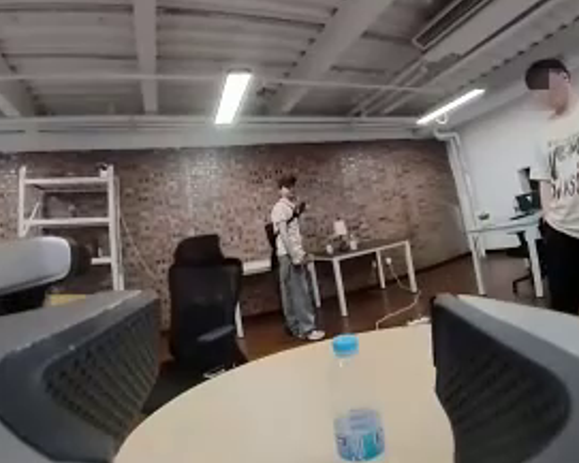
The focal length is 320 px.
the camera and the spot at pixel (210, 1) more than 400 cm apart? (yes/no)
no

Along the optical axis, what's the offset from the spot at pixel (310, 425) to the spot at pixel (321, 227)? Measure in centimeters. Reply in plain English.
In this image, the spot at pixel (321, 227) is behind the spot at pixel (310, 425) by roughly 429 cm.

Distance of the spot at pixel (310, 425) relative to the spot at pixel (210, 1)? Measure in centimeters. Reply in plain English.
The Euclidean distance from the spot at pixel (210, 1) to the spot at pixel (310, 425) measures 277 cm.

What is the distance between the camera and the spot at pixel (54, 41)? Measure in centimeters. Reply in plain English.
From the viewpoint of this photo, the spot at pixel (54, 41) is 224 cm away.

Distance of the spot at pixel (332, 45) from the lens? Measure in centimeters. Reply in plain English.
The distance from the camera to the spot at pixel (332, 45) is 272 cm.

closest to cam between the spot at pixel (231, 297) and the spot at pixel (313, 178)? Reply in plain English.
Comparing the spot at pixel (231, 297) and the spot at pixel (313, 178), the smaller distance from the camera belongs to the spot at pixel (231, 297).

